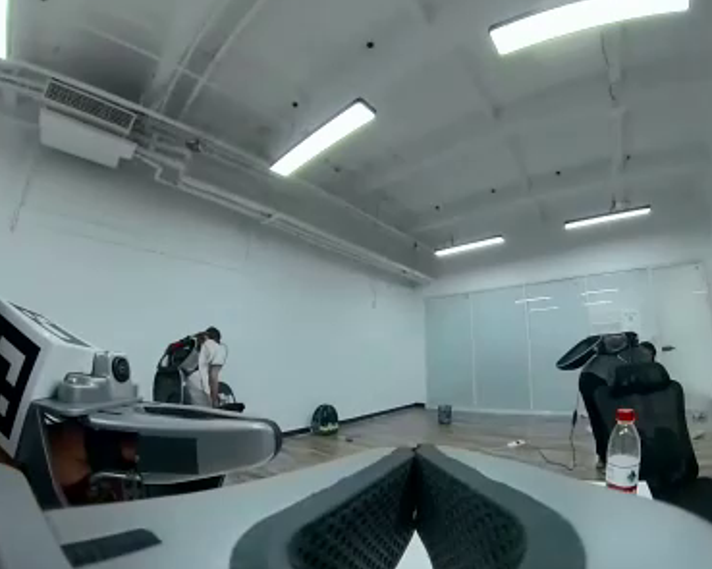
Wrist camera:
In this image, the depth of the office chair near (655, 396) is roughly 0.99 metres.
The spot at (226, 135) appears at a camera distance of 3.54 metres.
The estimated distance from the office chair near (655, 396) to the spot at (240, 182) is 4.36 metres.
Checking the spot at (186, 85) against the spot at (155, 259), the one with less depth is the spot at (186, 85).
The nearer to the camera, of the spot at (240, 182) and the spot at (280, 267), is the spot at (240, 182).
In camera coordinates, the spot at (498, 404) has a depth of 4.67 metres.
